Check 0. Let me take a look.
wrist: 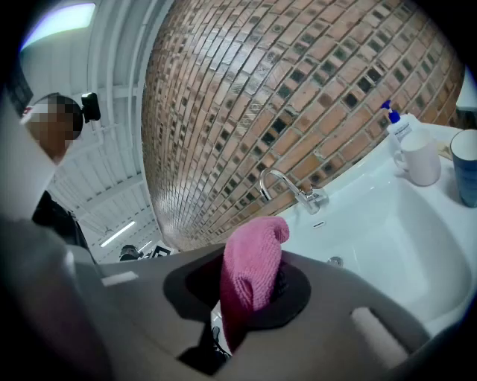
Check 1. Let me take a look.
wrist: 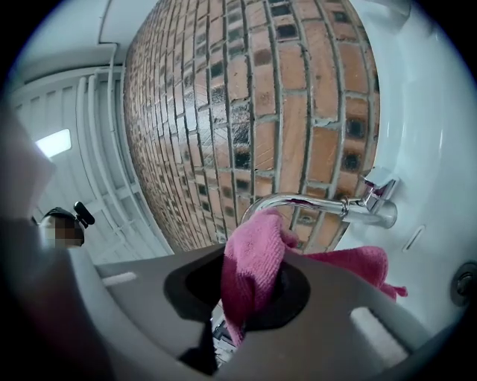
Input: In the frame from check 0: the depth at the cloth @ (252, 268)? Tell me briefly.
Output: The cloth @ (252, 268) appears at a camera distance of 0.071m.
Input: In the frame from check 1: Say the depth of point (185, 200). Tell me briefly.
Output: The depth at point (185, 200) is 0.512m.
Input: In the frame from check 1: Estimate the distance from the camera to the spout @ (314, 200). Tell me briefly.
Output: The spout @ (314, 200) has a depth from the camera of 0.155m.
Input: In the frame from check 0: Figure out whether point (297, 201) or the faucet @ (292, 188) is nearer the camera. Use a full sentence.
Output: Of point (297, 201) and the faucet @ (292, 188), the one nearer the lens is the faucet @ (292, 188).
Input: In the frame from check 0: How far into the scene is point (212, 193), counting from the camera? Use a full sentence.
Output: Seen from the camera, point (212, 193) lies at a depth of 0.767m.
